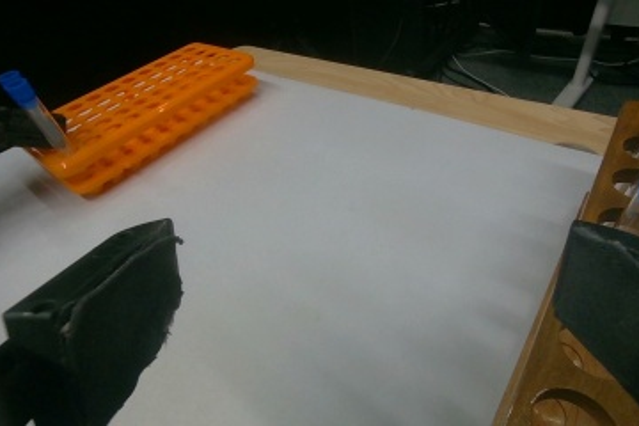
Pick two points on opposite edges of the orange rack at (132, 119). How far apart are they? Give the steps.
Physical size ≈ 24.3 cm
Edges: (47, 169), (246, 53)
Apparent size = √((246 − 47)² + (169 − 53)²) = 230 px
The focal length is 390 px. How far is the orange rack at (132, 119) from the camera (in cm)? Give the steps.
Distance from the camera = focal length × physical size / apparent size = 390 × 24.3 / 230 = 41.2 cm
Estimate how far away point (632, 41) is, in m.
1.643
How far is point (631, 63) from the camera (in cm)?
153.5
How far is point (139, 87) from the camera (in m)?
0.430
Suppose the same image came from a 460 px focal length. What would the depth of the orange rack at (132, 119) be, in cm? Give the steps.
Distance from the camera = focal length × physical size / apparent size = 460 × 24.3 / 230 = 48.6 cm
